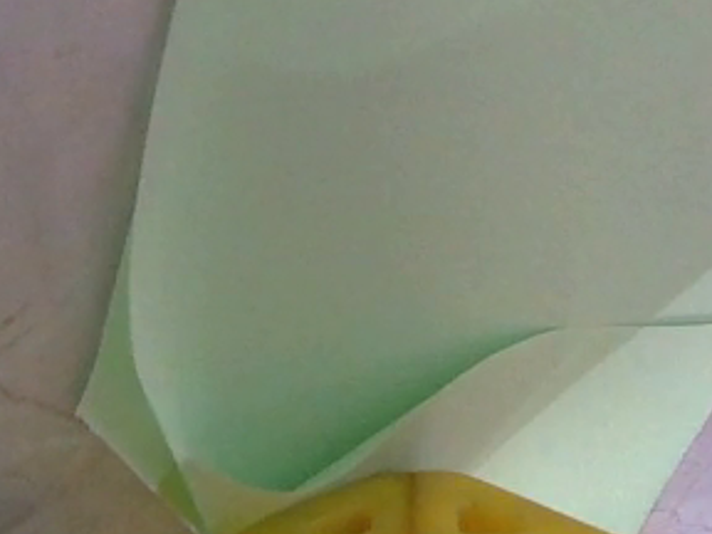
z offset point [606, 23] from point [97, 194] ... 21 mm.
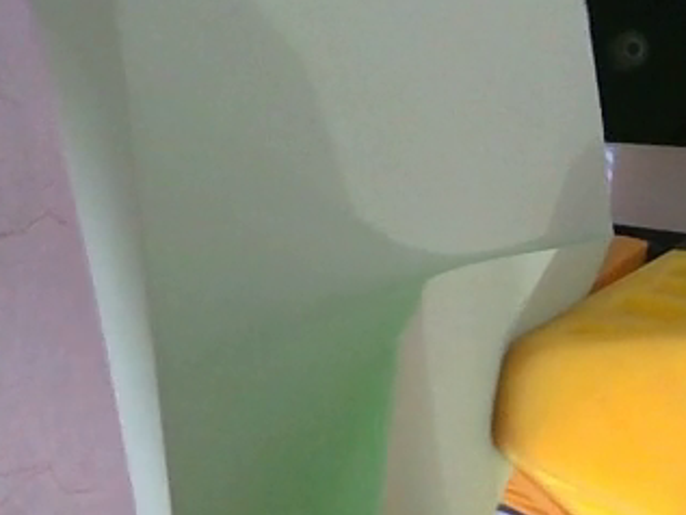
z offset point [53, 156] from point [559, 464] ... 154 mm.
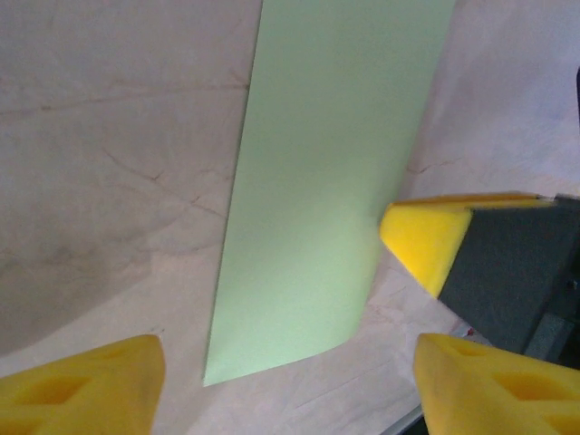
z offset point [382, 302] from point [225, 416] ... 62 mm.
